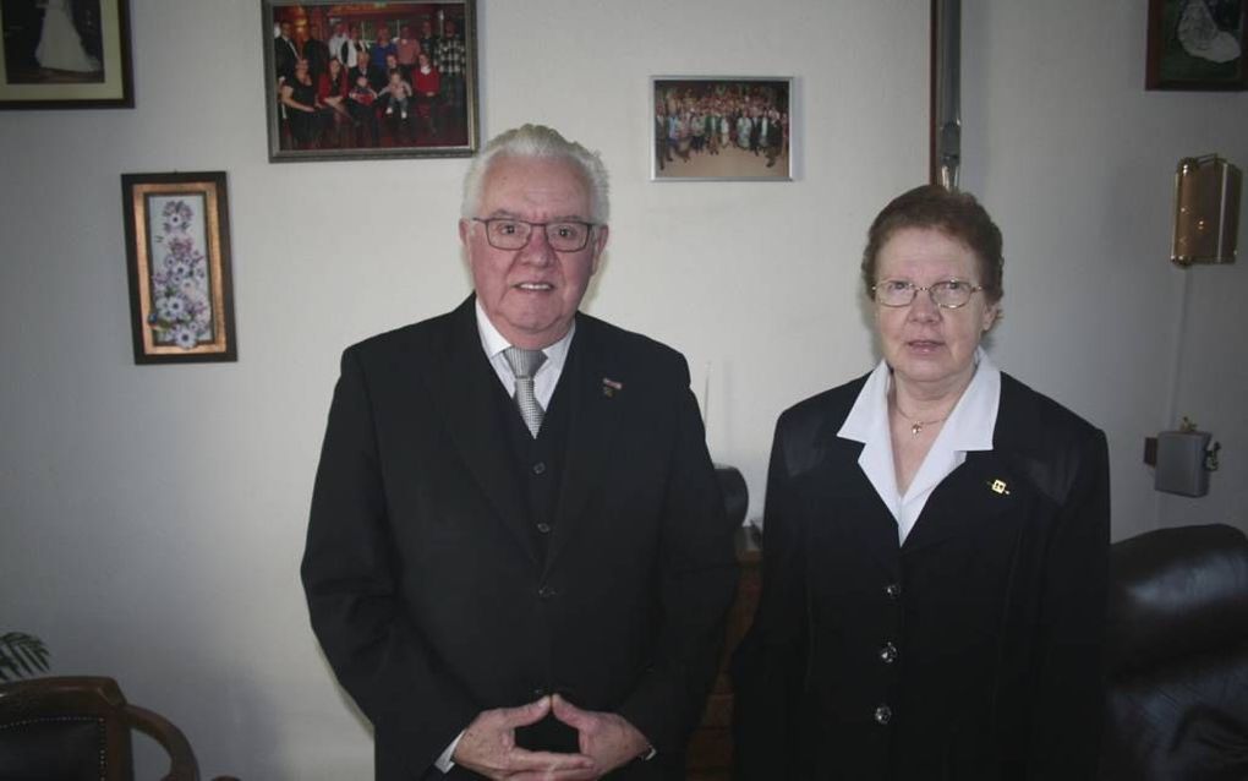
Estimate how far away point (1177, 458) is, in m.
2.561
